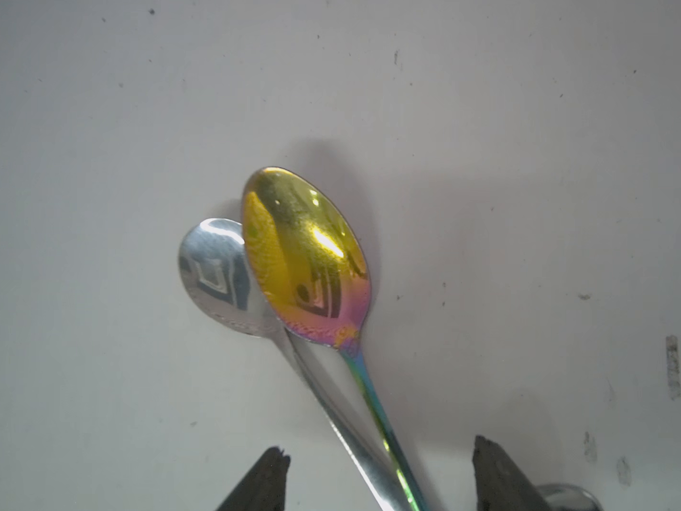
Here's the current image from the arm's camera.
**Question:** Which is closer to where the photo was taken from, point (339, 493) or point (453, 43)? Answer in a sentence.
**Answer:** Point (339, 493) is closer to the camera.

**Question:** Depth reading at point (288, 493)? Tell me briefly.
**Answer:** Approximately 12.4 centimetres.

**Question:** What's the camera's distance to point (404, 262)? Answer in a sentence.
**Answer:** Its depth is about 13.8 centimetres.

